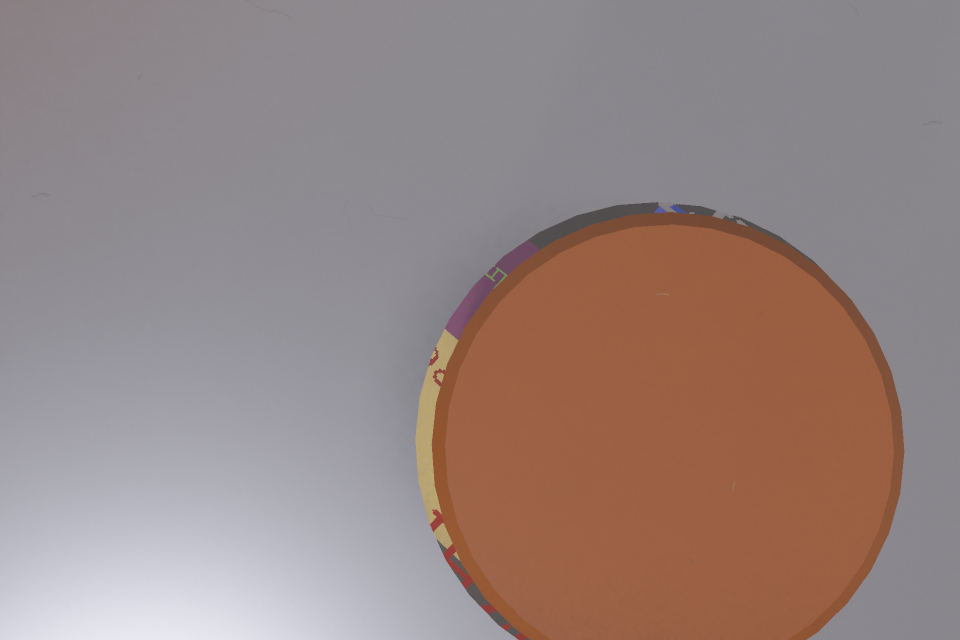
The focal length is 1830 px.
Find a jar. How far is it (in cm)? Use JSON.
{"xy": [659, 434], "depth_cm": 26.9}
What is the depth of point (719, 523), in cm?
26.8
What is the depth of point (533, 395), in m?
0.27
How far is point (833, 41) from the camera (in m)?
0.40
